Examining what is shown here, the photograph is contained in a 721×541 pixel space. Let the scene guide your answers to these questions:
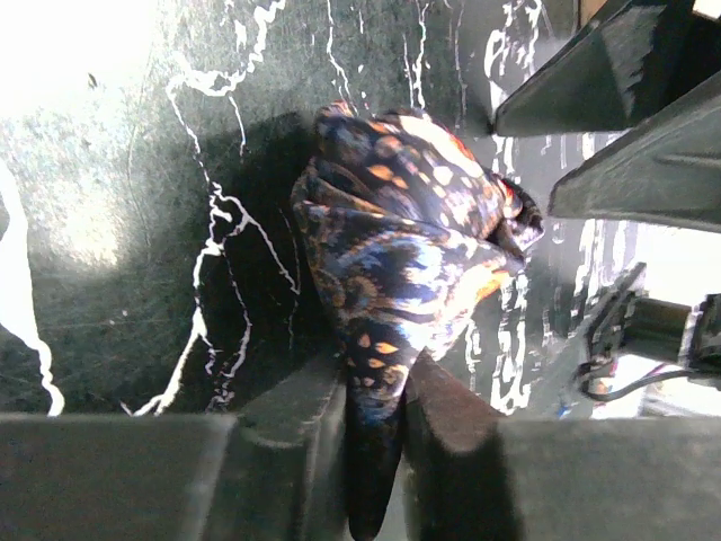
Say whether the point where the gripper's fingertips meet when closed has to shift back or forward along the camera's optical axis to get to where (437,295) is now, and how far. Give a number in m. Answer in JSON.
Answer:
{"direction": "back", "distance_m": 0.048}

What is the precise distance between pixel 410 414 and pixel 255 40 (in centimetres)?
9.5

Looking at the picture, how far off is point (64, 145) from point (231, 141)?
0.037 m

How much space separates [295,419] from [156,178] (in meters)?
0.063

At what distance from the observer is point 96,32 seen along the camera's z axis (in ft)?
0.308

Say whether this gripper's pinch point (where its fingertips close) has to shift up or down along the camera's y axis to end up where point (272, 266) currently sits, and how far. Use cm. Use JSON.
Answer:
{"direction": "up", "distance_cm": 2.0}

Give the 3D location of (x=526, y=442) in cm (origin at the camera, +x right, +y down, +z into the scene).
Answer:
(1.1, 1.2, 3.2)

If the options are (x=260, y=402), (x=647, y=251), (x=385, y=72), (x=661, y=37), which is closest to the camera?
(x=260, y=402)

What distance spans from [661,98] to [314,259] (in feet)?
0.631

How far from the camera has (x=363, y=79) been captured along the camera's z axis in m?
0.150

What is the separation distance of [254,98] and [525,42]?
0.163 meters

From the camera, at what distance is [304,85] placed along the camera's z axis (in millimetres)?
134

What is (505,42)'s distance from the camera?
0.698ft

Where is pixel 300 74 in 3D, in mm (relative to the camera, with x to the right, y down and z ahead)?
(-16, -52, 132)

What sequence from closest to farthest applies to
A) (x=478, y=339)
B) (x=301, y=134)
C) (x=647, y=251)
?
(x=301, y=134)
(x=478, y=339)
(x=647, y=251)

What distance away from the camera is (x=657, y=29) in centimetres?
19.2

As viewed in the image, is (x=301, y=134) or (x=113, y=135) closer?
(x=113, y=135)

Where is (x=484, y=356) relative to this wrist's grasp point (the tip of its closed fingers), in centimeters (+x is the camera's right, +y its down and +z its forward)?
(6.1, 2.6, 10.5)

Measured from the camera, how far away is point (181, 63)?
0.107 metres

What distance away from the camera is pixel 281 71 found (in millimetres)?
127

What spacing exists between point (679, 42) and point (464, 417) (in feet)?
0.677

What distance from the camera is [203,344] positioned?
0.123 m

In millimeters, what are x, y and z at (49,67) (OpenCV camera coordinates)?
(-56, -36, 89)

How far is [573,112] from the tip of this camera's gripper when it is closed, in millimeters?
141

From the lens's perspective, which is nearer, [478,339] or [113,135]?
[113,135]

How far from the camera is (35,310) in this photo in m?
0.094

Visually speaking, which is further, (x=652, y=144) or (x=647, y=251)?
(x=647, y=251)
